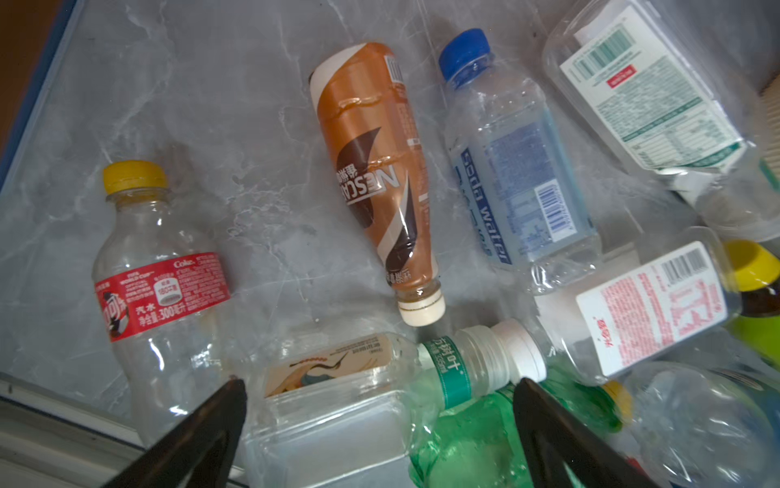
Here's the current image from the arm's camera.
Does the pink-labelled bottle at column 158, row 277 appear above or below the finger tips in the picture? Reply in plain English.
The pink-labelled bottle at column 158, row 277 appears above the finger tips in the picture.

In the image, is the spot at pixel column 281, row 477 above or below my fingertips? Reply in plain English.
In the image, the spot at pixel column 281, row 477 is below the fingertips.

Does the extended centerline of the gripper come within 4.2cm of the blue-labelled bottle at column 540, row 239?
no

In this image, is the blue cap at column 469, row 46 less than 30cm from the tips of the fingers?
yes

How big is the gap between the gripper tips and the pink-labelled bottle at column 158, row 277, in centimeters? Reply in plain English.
From the end effector fingertips to the pink-labelled bottle at column 158, row 277 it is 13.3cm.

